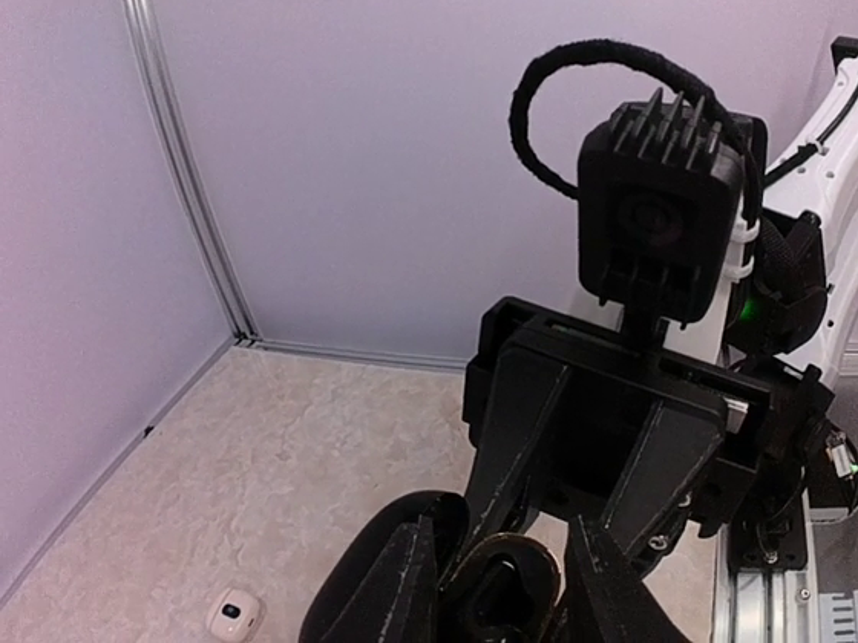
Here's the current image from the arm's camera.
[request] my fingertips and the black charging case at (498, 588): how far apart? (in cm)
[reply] 1.3 cm.
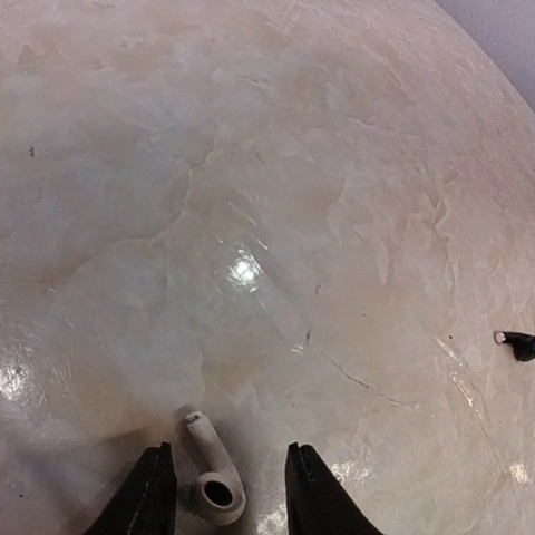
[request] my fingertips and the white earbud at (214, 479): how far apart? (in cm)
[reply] 0.6 cm.
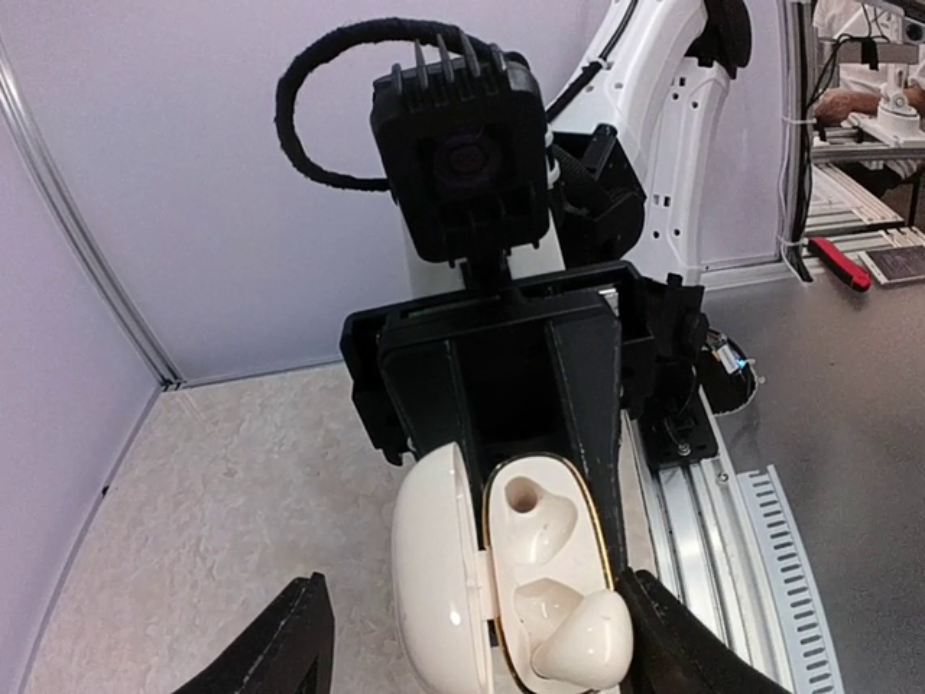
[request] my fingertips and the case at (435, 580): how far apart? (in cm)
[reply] 2.1 cm.
